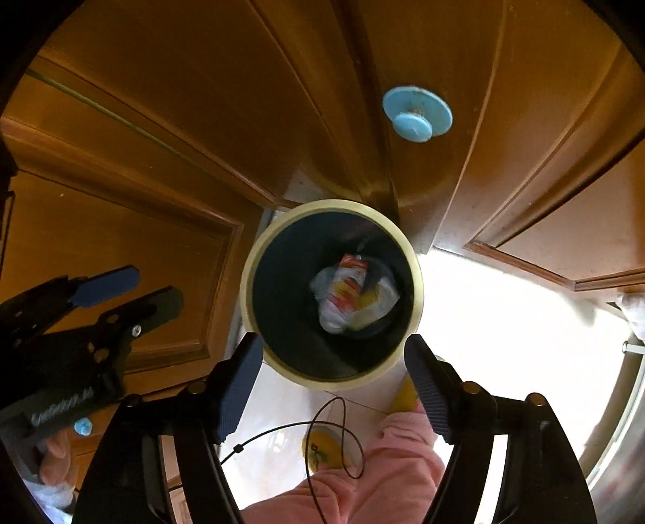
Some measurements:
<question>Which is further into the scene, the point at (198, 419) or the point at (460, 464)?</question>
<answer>The point at (198, 419).</answer>
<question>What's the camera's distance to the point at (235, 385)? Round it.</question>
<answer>9cm.</answer>
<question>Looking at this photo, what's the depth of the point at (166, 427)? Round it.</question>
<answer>6cm.</answer>
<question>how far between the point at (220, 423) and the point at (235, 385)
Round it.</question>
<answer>2cm.</answer>
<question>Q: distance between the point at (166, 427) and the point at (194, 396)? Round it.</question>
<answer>2cm.</answer>
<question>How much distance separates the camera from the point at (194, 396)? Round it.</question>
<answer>8cm.</answer>
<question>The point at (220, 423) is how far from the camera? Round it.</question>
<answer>7cm.</answer>
